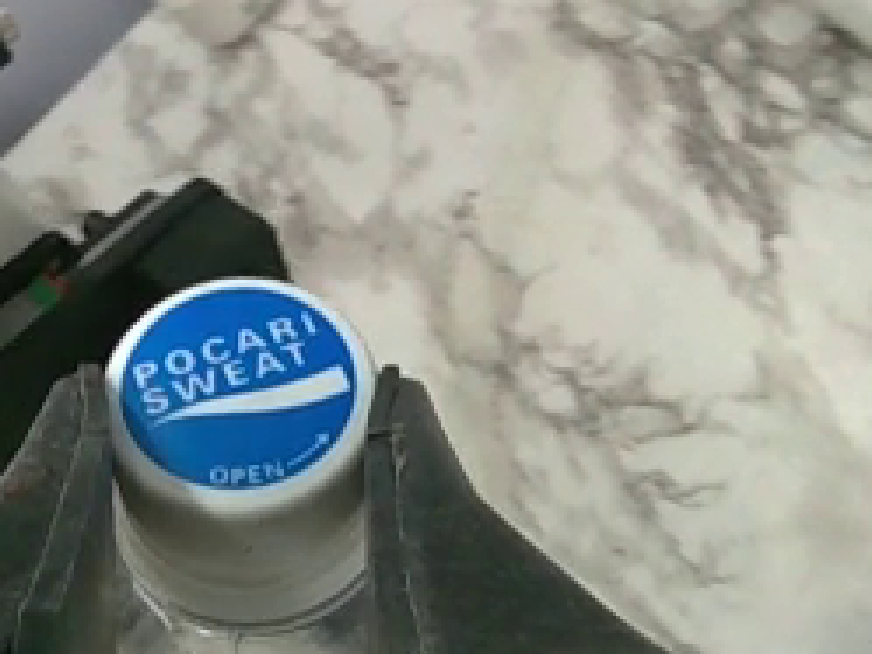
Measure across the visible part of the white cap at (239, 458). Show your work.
Physical size: about 3.5 cm
Edge pixels: (239, 281), (239, 620)
Size in pixels = 620 - 281 = 339 px
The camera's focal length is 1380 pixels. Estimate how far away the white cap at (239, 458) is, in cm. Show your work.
Depth = focal length * physical size / size in pixels = 1380 * 3.5 / 339 = 14.2 cm
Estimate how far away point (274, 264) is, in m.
0.227
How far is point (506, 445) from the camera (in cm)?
53.4
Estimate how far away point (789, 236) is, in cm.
50.6
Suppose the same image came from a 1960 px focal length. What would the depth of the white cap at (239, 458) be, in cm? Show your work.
Depth = focal length * physical size / size in pixels = 1960 * 3.5 / 339 = 20.2 cm
